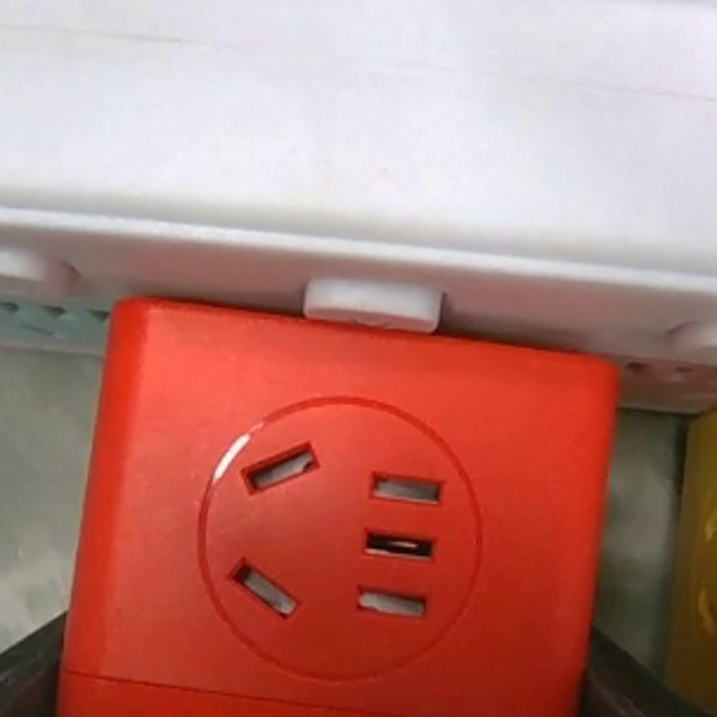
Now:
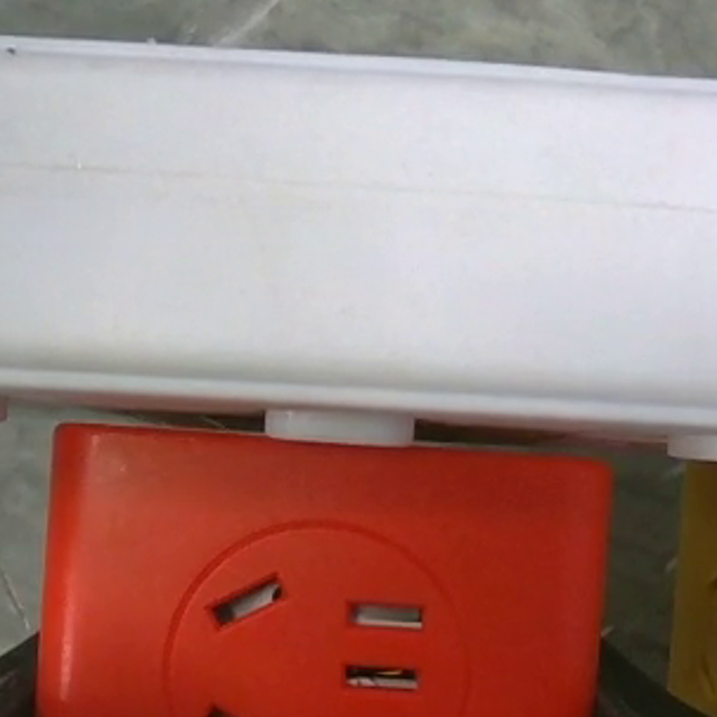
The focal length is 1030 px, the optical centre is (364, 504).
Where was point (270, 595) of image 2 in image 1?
moved
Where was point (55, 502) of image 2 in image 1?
moved
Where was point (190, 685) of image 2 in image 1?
moved
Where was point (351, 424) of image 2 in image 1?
moved
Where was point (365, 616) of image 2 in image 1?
moved
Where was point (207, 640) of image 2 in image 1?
moved
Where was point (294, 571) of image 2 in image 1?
moved
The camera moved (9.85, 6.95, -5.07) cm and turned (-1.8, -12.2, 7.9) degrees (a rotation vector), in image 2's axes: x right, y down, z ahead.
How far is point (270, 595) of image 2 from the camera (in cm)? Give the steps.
Match in image 1: it moved, so can't triangulate
Estimated depth ≈ 10.5 cm
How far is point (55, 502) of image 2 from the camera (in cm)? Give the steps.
Match in image 1: it moved, so can't triangulate
Estimated depth ≈ 10.7 cm
